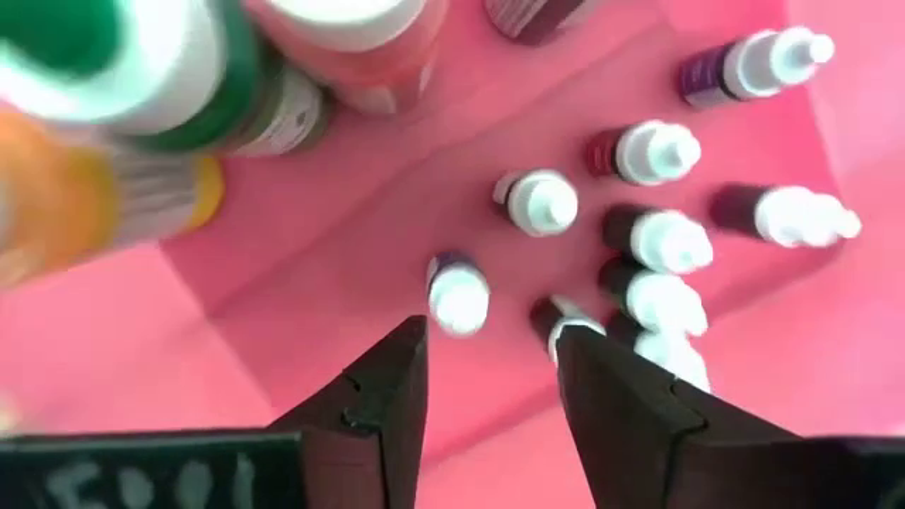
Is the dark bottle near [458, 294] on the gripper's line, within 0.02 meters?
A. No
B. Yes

B

